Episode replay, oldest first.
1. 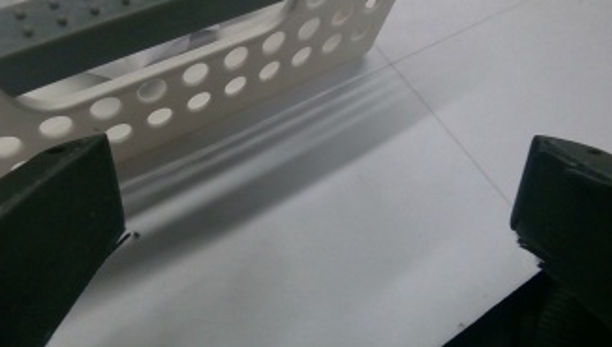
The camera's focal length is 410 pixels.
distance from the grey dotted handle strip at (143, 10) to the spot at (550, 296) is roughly 16.4 centimetres
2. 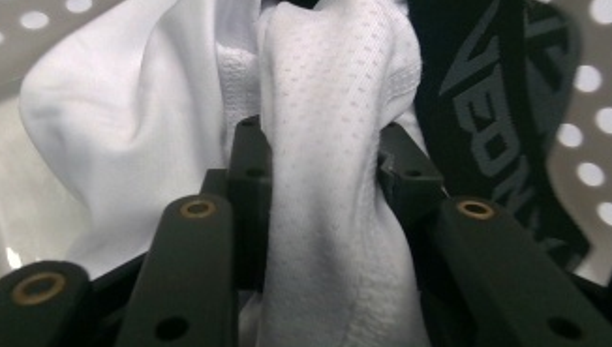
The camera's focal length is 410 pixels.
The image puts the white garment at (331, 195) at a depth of 7.8 centimetres.
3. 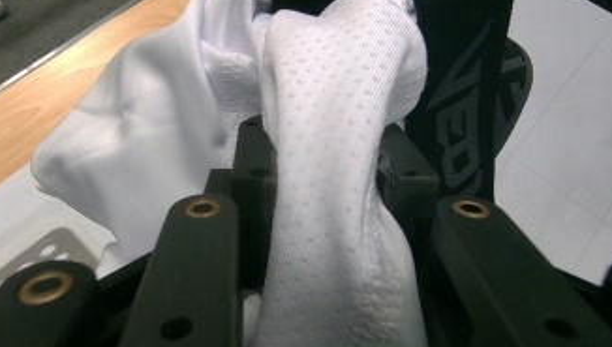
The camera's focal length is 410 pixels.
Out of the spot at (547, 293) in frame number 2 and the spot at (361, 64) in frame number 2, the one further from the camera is the spot at (361, 64) in frame number 2.
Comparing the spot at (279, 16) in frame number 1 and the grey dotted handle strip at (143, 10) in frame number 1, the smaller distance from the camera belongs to the grey dotted handle strip at (143, 10) in frame number 1.
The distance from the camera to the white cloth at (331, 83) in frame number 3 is 8.8 centimetres.
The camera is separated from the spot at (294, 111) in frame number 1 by 17.6 centimetres.
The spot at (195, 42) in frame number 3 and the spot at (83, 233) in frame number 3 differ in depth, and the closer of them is the spot at (195, 42) in frame number 3.
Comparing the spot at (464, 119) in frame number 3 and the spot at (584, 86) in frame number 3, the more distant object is the spot at (584, 86) in frame number 3.
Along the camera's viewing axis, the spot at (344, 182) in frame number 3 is 8.1 centimetres out.
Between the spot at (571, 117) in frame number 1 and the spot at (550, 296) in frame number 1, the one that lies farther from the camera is the spot at (571, 117) in frame number 1.
